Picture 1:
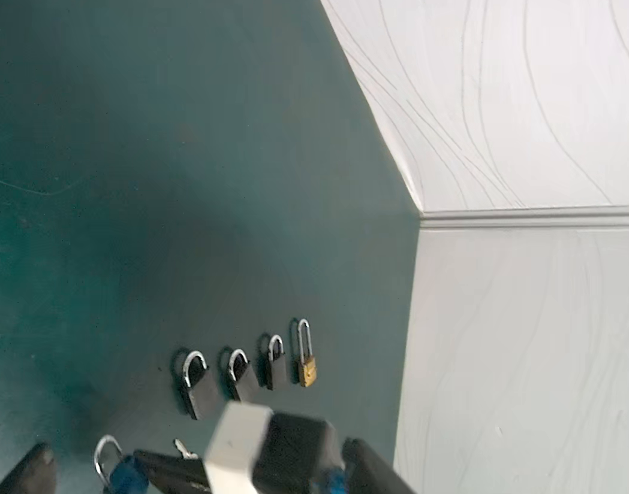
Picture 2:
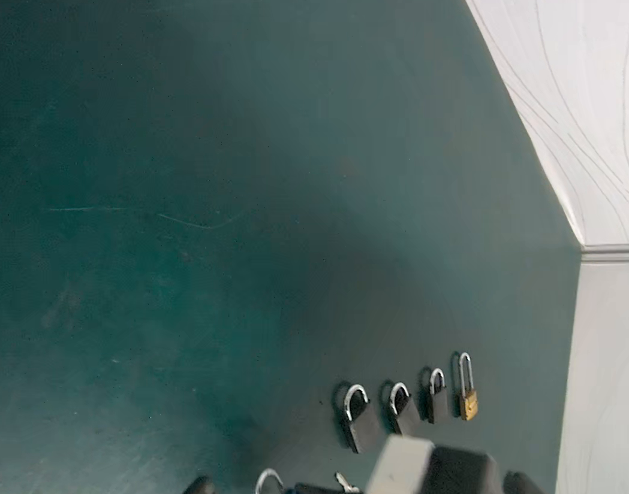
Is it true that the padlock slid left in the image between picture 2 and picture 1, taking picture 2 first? yes
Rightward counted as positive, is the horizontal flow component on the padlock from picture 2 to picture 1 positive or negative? negative
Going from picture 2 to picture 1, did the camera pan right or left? right
